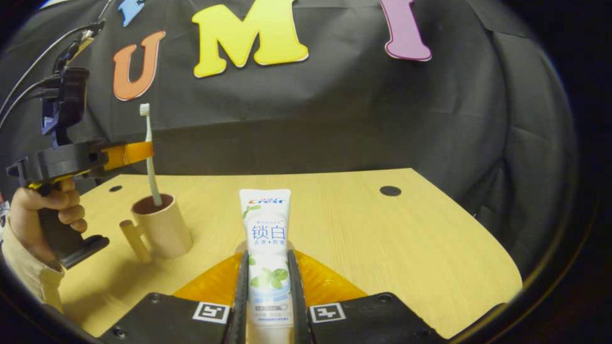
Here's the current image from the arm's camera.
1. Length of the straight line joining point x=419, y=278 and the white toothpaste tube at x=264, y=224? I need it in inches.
9.3 inches.
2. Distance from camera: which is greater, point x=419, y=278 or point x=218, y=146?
Point x=218, y=146.
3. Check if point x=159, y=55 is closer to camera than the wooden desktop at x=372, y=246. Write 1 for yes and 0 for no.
0
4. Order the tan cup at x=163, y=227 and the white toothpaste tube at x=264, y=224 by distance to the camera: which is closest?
The white toothpaste tube.
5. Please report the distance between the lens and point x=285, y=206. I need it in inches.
6.4 inches.
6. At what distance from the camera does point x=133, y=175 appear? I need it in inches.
23.0 inches.
